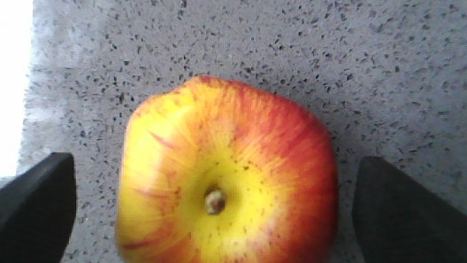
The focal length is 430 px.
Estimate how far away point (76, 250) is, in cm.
18.0
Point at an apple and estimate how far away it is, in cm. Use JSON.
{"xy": [229, 188], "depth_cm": 12.0}
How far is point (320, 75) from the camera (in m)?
0.18
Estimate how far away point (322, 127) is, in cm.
12.7
